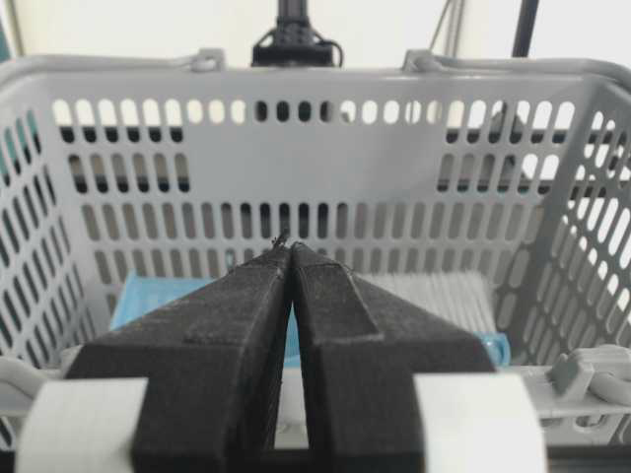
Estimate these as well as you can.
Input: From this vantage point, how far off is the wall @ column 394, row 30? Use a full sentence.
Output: The wall @ column 394, row 30 appears at a camera distance of 109.0 cm.
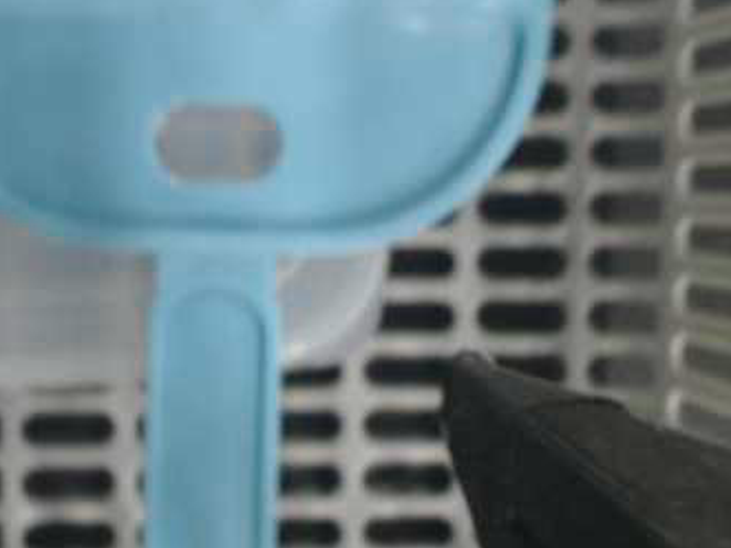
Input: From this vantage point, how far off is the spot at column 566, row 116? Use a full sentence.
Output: The spot at column 566, row 116 appears at a camera distance of 38.3 cm.
